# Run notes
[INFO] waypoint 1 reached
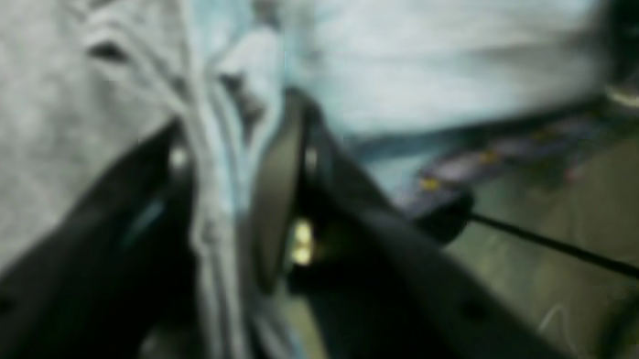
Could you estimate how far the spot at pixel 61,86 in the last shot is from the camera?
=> Looks like 14.1 cm.
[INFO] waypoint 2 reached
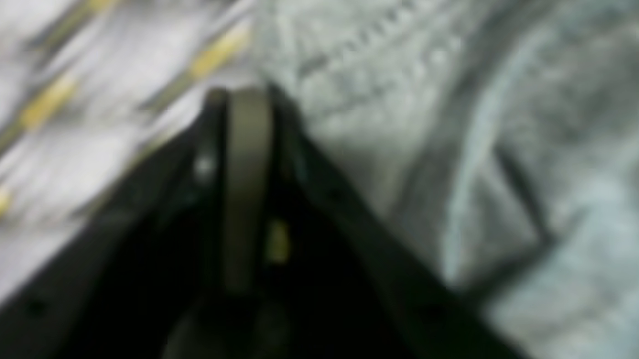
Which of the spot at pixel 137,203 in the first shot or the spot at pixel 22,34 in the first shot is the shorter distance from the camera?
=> The spot at pixel 137,203 in the first shot is closer to the camera.
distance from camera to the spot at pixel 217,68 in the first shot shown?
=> That's 9.8 cm.
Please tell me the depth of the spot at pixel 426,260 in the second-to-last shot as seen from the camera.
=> It's about 7.7 cm away.
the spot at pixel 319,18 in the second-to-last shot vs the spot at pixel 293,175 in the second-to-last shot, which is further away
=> The spot at pixel 319,18 in the second-to-last shot, by depth.
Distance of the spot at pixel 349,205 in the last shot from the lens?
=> Its depth is about 8.5 cm.
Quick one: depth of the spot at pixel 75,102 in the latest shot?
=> Around 10.4 cm.
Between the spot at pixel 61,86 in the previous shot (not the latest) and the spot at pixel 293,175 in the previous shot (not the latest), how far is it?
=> About 8.9 cm, straight-line.
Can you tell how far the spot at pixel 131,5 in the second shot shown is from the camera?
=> 10.0 cm, roughly.
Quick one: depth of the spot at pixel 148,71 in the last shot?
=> Approximately 10.7 cm.
